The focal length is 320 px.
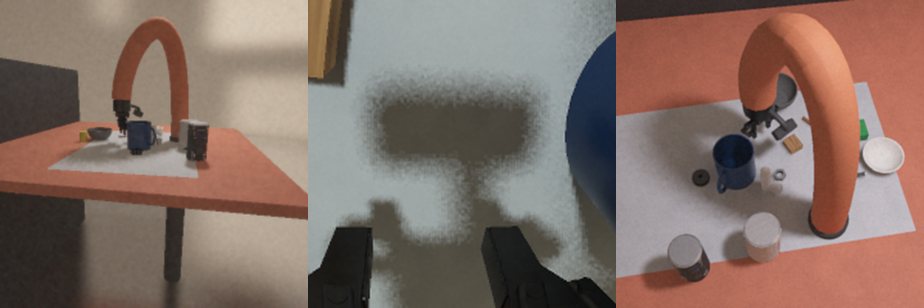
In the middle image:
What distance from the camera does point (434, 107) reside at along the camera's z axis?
0.114 meters

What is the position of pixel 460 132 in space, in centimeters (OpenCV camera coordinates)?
(-0.1, -0.8, 12.0)

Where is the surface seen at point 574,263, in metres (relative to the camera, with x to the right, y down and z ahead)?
(0.067, 0.061, 0.170)

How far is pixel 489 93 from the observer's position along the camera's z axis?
0.379 ft

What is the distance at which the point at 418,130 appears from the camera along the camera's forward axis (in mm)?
117

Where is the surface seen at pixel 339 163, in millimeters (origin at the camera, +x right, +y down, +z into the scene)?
(-47, 3, 117)

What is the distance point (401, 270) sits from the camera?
0.149 metres

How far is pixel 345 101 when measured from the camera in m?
0.107

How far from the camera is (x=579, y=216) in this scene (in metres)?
0.152

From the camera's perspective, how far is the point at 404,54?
0.340 ft

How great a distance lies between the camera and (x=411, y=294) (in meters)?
0.159

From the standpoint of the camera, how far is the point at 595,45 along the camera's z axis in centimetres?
11.4
